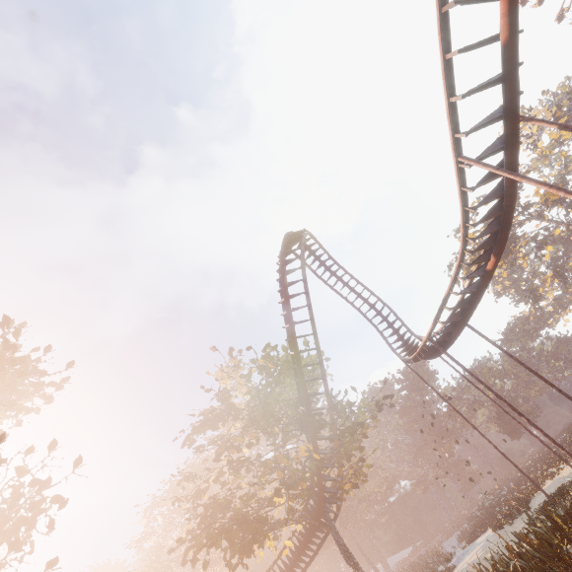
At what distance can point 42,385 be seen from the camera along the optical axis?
14709 millimetres

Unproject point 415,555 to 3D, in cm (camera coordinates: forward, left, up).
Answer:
(6752, -2860, -5922)

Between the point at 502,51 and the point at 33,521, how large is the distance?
18653 millimetres

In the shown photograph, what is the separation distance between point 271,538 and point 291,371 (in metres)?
12.4

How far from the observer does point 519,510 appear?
916 inches

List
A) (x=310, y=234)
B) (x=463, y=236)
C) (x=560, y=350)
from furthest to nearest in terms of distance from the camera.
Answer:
1. (x=560, y=350)
2. (x=310, y=234)
3. (x=463, y=236)

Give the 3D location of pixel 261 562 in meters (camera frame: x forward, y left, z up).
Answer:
(51.48, 3.84, -45.62)

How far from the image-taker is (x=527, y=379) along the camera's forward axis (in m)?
64.9

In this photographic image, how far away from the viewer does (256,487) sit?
61.2ft

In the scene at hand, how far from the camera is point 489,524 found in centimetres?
2995

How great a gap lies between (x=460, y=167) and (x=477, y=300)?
23.2 ft

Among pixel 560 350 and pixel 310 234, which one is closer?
pixel 310 234

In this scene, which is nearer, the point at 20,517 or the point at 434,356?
the point at 20,517

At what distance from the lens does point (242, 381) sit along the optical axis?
27907 mm

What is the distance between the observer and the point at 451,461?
77.2 m

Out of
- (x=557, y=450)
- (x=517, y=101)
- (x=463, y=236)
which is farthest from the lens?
(x=557, y=450)

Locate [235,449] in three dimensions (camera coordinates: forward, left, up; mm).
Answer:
(19919, 3157, -10347)

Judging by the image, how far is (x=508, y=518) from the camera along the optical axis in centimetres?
2438

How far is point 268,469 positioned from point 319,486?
3920mm

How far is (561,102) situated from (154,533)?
87054 mm

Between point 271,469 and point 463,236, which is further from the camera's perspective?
point 271,469

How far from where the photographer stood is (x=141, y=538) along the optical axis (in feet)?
152

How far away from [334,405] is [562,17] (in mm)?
58569
